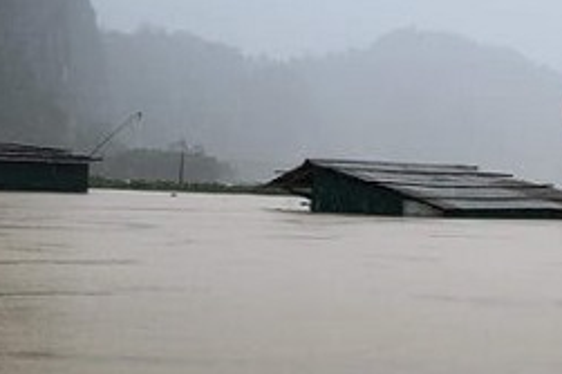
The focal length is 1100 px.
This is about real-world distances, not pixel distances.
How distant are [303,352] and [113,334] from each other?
94cm

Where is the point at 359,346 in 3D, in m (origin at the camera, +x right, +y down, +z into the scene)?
(0.37, 0.74, 5.10)

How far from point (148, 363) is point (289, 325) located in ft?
4.41

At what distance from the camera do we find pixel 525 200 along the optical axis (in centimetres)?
2491

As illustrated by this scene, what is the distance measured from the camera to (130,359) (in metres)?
4.56

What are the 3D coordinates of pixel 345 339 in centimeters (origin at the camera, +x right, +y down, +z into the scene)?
(31, 73, 527)

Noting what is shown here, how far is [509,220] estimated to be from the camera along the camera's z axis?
23033 millimetres

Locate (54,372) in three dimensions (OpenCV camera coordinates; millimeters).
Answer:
(-848, 699, 4187)

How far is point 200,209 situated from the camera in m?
25.9

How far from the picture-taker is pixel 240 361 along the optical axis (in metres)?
4.58

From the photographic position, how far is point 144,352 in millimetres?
4733

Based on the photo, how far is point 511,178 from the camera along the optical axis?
27.7m

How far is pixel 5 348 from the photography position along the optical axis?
186 inches

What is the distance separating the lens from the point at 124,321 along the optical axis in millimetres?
5644

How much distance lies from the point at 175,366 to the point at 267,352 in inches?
20.9
